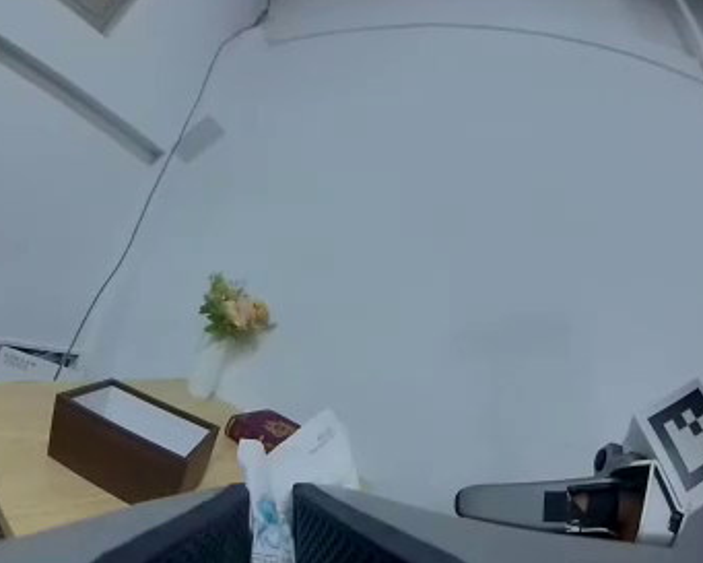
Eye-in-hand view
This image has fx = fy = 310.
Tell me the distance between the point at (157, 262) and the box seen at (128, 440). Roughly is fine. 33 inches
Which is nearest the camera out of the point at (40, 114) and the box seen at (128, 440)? the box seen at (128, 440)
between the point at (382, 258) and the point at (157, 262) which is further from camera the point at (157, 262)
